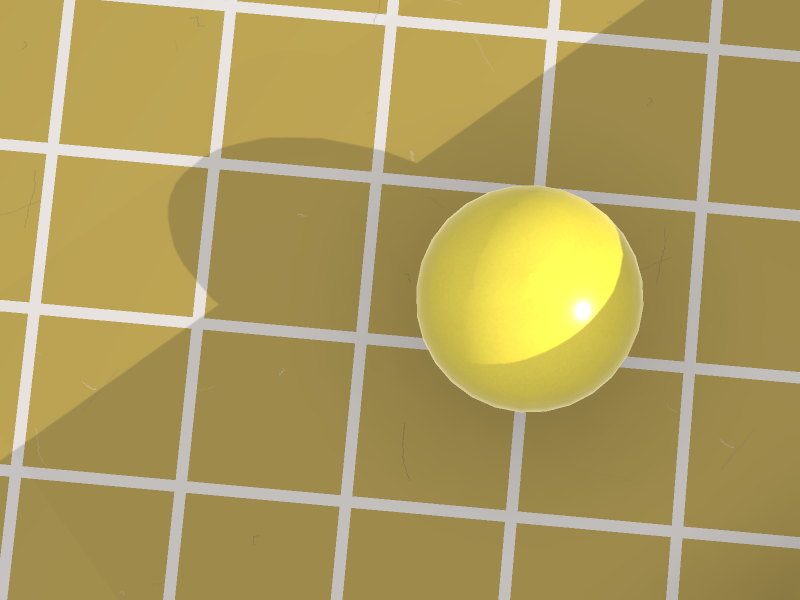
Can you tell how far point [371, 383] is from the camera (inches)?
30.3 inches

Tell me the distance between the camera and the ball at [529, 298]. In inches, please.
28.2 inches

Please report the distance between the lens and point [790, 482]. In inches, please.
30.1 inches

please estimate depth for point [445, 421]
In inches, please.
30.2 inches

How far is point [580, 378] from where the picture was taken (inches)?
28.6 inches

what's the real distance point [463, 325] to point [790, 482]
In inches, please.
4.1 inches

